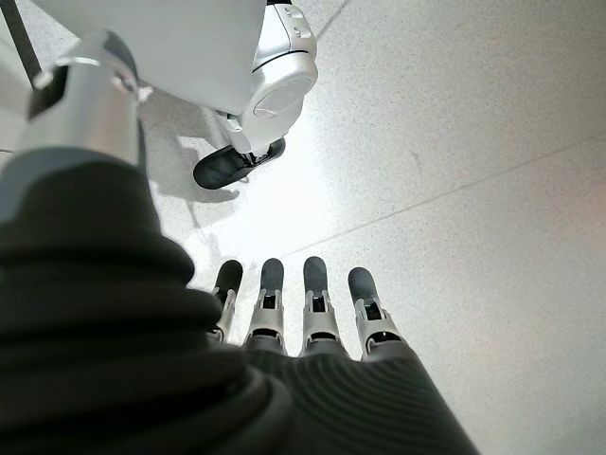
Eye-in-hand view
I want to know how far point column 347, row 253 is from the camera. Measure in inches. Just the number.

24.5

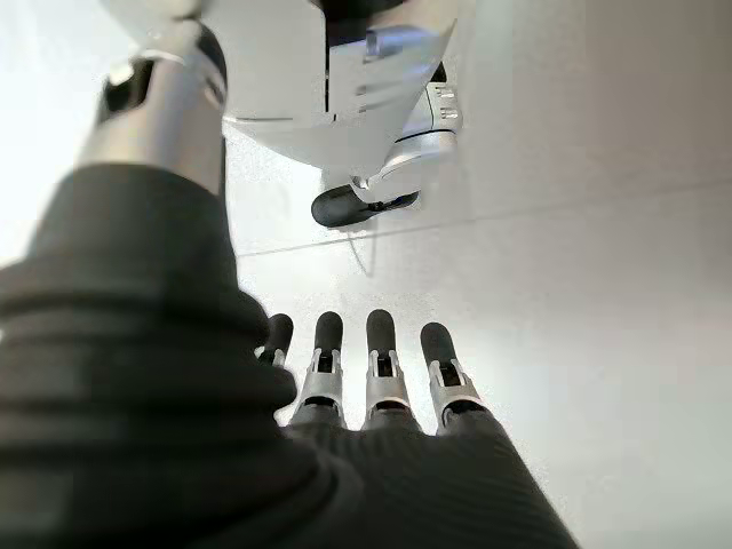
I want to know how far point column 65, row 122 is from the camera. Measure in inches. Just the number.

25.8

